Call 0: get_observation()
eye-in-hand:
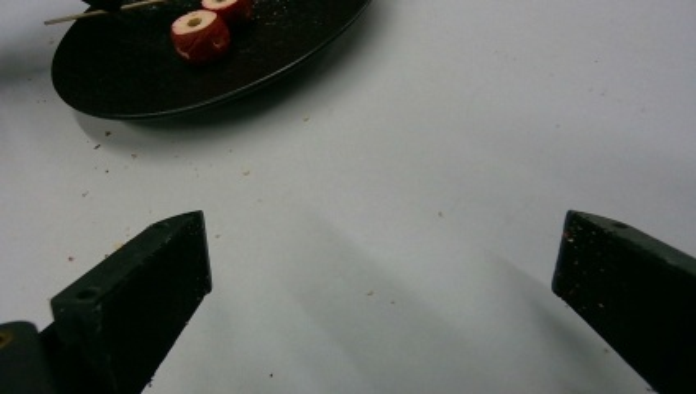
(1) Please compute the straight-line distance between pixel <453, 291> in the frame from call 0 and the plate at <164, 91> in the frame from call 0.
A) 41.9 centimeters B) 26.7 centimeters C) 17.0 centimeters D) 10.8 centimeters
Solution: C
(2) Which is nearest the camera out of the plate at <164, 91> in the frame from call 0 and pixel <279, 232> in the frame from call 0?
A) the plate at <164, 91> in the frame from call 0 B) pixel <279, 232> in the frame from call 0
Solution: B
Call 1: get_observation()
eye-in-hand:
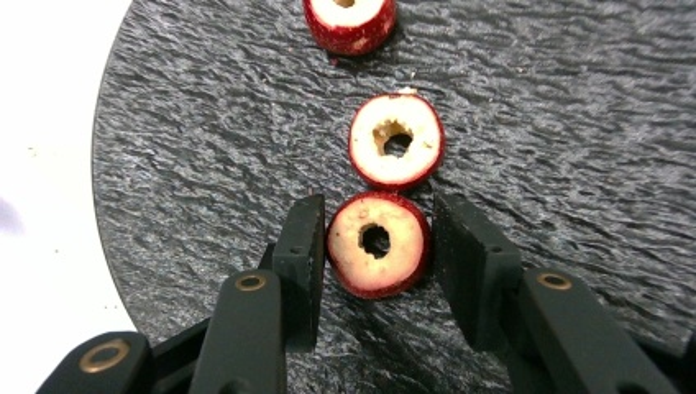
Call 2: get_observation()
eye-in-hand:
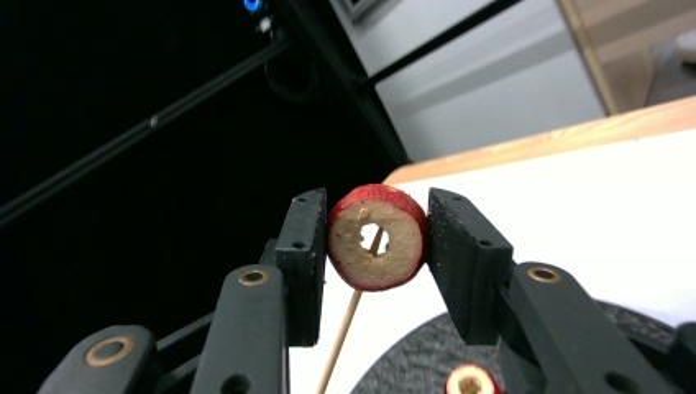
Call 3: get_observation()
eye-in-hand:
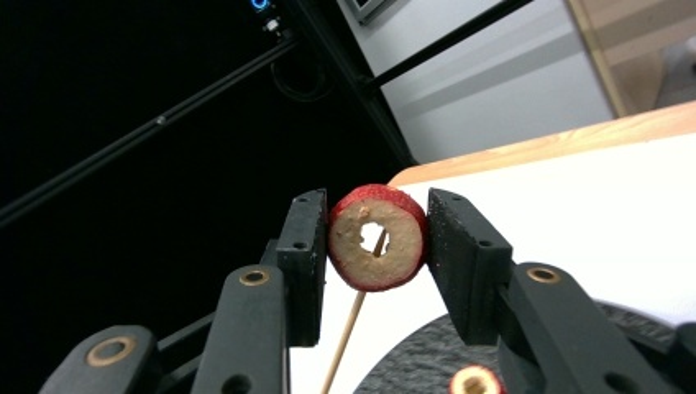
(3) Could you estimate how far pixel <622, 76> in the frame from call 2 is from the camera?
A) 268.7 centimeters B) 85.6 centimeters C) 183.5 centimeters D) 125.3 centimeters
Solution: D
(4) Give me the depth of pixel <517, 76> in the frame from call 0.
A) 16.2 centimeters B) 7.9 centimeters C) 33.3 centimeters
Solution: A
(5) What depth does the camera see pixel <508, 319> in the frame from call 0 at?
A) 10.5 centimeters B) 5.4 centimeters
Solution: A
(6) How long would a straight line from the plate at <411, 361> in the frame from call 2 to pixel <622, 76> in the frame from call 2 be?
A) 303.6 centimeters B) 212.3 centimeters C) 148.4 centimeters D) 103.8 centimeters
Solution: C
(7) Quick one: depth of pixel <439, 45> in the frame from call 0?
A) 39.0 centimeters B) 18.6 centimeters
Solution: B
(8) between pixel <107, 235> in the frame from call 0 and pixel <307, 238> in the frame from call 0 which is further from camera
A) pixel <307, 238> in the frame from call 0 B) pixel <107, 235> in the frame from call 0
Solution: B
